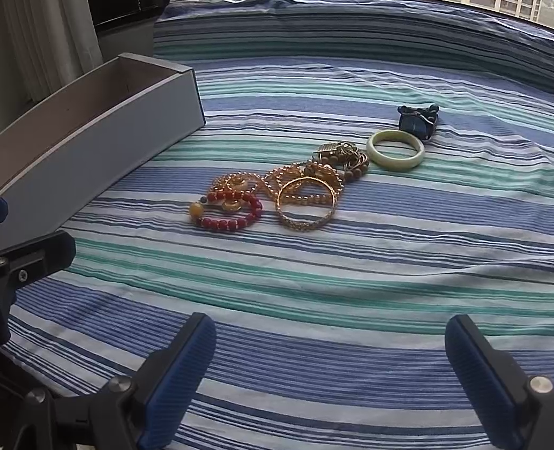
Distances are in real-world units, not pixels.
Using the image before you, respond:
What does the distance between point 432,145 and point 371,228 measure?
0.597 ft

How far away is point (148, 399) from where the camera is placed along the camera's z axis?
7.2 centimetres

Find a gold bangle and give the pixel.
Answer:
(305, 203)

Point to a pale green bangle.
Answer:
(395,150)

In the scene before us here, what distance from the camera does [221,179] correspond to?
16.03 inches

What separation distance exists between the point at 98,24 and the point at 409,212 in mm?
1185

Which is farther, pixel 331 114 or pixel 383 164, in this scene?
pixel 331 114

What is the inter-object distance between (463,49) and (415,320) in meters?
0.63

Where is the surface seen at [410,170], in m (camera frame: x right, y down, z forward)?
(0.163, -0.068, 0.380)

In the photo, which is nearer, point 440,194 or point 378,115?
point 440,194

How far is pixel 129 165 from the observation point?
44.1cm

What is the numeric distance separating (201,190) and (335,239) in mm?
180

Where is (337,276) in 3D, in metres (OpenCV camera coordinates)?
(0.055, 0.047, 0.294)

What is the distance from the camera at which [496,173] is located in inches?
14.18

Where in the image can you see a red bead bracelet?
(229, 212)

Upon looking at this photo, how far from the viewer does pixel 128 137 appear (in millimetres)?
418

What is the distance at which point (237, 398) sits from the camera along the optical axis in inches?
9.13

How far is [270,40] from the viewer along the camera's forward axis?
680mm

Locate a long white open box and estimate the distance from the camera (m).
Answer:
[82,146], 0.370 m

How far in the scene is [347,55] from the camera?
653 mm

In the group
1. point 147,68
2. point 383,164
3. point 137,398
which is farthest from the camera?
point 147,68
